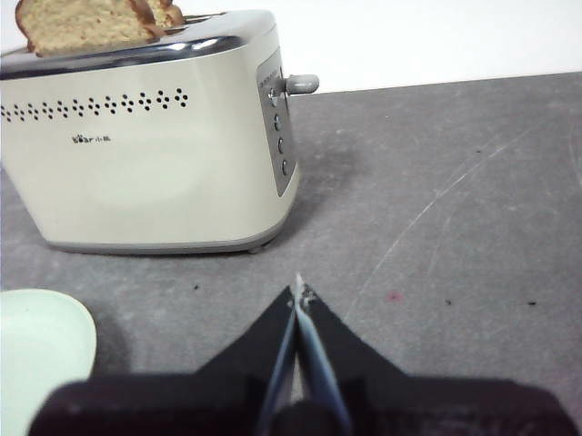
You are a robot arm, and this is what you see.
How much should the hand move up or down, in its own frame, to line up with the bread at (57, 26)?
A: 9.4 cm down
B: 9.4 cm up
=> B
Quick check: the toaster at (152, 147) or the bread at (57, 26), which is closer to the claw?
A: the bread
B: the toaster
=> B
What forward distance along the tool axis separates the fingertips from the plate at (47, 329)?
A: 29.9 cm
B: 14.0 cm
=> B
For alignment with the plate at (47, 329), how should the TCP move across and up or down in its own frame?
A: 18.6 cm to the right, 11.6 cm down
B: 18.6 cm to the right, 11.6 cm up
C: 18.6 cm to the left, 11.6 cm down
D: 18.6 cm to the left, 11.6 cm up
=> C
